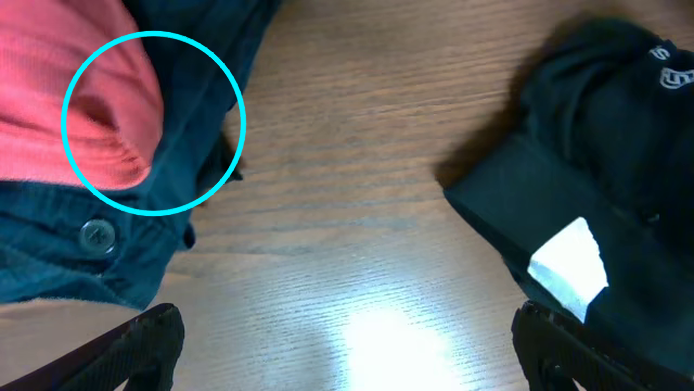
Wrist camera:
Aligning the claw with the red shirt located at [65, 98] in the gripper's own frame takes 4 in to the left and 2 in up.
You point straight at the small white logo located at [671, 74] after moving 8 in to the right and 2 in up.
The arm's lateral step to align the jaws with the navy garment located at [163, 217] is 4 in to the left.
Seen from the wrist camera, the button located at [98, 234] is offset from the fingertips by 5 in to the left.
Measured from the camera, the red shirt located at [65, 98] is 5 in away.
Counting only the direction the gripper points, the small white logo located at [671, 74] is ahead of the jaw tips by 7 in.
